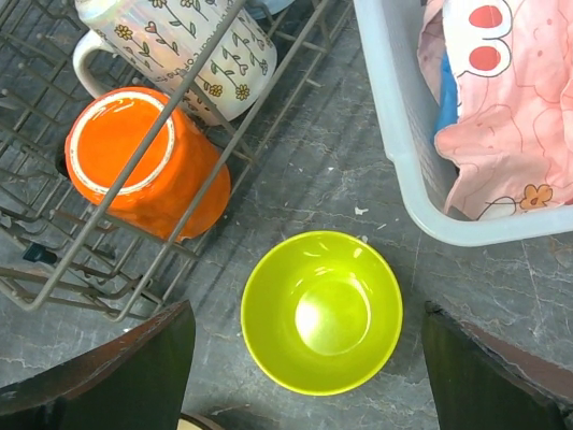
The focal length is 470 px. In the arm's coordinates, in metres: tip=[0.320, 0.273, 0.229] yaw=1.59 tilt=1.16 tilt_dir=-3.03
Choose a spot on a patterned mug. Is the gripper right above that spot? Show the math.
Patterned mug: at (154, 31)
Going straight down, the gripper lands at: (369, 352)
Error right in the picture ≈ -0.120 m
Error up in the picture ≈ 0.200 m
Picture right, in the arm's axes = (cos(yaw), sin(yaw)) = (cos(1.59), sin(1.59)) = (-0.019, 1.000)
Picture up, in the arm's axes = (-sin(yaw), cos(yaw)) = (-1.000, -0.019)
Move = error right * picture right + error up * picture up = -0.120 * (-0.019, 1.000) + 0.200 * (-1.000, -0.019) = (-0.198, -0.124) m
Goal = tip + move = (0.320, 0.273) + (-0.198, -0.124) = (0.122, 0.149) m
Length of the move = sqrt((-0.198)^2 + (-0.124)^2) = 0.234 m
Lined up (within 0.02 m)? 0.234 >= 0.02, so no
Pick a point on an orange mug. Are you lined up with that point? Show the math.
Orange mug: at (113, 124)
Going straight down, the gripper lands at: (369, 352)
Error right in the picture ≈ -0.145 m
Error up in the picture ≈ 0.138 m
Picture right, in the arm's axes = (cos(yaw), sin(yaw)) = (cos(1.59), sin(1.59)) = (-0.019, 1.000)
Picture up, in the arm's axes = (-sin(yaw), cos(yaw)) = (-1.000, -0.019)
Move = error right * picture right + error up * picture up = -0.145 * (-0.019, 1.000) + 0.138 * (-1.000, -0.019) = (-0.135, -0.148) m
Goal = tip + move = (0.320, 0.273) + (-0.135, -0.148) = (0.185, 0.125) m
Length of the move = sqrt((-0.135)^2 + (-0.148)^2) = 0.200 m
Lined up (within 0.02 m)? 0.200 >= 0.02, so no
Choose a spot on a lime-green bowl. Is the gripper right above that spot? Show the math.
Lime-green bowl: at (321, 301)
Going straight down, the gripper lands at: (369, 352)
Error right in the picture ≈ -0.036 m
Error up in the picture ≈ 0.041 m
Picture right, in the arm's axes = (cos(yaw), sin(yaw)) = (cos(1.59), sin(1.59)) = (-0.019, 1.000)
Picture up, in the arm's axes = (-sin(yaw), cos(yaw)) = (-1.000, -0.019)
Move = error right * picture right + error up * picture up = -0.036 * (-0.019, 1.000) + 0.041 * (-1.000, -0.019) = (-0.040, -0.037) m
Goal = tip + move = (0.320, 0.273) + (-0.040, -0.037) = (0.280, 0.236) m
Length of the move = sqrt((-0.040)^2 + (-0.037)^2) = 0.054 m
Lined up (within 0.02 m)? 0.054 >= 0.02, so no
